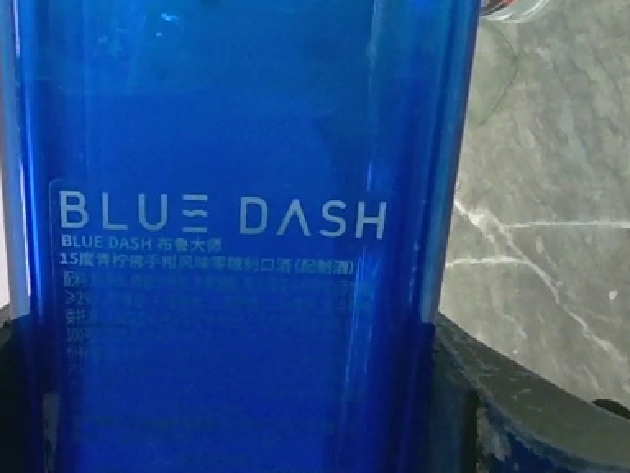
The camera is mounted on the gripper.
camera-to-spot at [402, 394] distance: 4.4 in
depth to the spot at [240, 61]: 3.7 in
the spot at [491, 212] depth: 17.1 in
the spot at [264, 140] camera depth: 3.8 in
the spot at [402, 394] → the spot at [240, 61] length: 2.2 in
true distance the spot at [66, 248] to the spot at [283, 104]: 1.4 in
the spot at [122, 350] depth: 4.1 in
